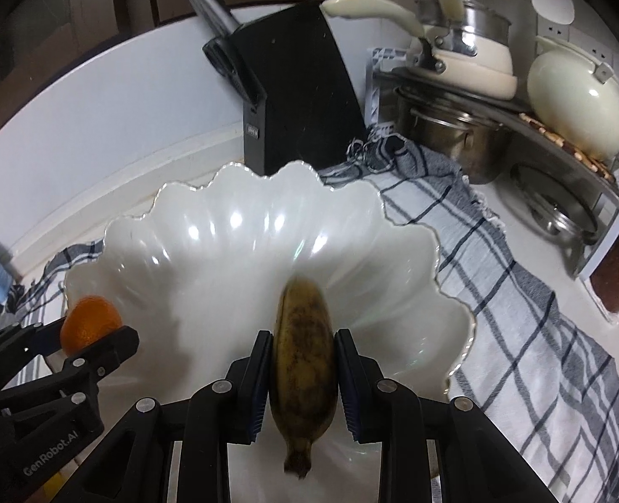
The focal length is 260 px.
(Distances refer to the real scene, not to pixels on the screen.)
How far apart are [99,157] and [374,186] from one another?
380 millimetres

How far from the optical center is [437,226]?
25.2 cm

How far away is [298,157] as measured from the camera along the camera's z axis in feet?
1.016

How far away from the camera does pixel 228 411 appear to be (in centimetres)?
6.4

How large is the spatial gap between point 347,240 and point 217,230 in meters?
0.116

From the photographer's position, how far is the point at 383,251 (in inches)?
7.05

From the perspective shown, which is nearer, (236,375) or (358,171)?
(236,375)

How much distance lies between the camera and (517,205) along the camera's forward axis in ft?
0.956

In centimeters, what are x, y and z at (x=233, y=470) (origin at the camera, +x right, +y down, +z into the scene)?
(-4.5, 13.0, 10.8)

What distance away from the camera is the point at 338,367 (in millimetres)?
98

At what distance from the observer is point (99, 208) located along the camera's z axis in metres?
0.303

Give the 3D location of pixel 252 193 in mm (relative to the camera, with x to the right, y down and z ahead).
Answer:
(-50, -51, 222)

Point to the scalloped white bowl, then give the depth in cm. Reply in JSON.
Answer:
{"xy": [215, 249], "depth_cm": 22.5}

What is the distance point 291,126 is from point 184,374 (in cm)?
27.2

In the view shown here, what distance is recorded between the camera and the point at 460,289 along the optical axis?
198 mm

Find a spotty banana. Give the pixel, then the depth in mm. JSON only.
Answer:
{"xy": [302, 371], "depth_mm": 91}

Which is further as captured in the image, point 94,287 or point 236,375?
point 94,287

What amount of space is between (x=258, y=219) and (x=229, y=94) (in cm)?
23.7

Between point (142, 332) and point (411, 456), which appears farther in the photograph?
point (142, 332)
